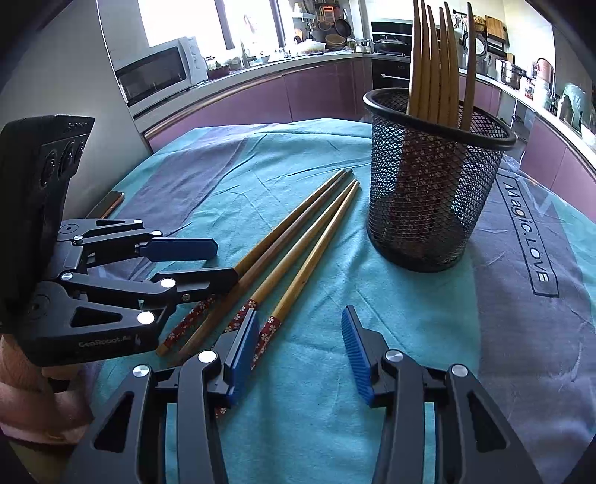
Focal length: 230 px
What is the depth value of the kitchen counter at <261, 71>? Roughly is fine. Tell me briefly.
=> 0.70 meters, roughly.
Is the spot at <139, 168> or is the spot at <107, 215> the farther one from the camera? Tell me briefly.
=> The farther one is the spot at <139, 168>.
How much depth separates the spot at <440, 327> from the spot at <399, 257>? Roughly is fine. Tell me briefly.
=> My estimate is 0.03 meters.
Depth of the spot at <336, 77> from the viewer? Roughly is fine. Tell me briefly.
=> About 1.24 meters from the camera.
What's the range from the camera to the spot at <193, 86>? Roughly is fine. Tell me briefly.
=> It's 0.66 meters away.
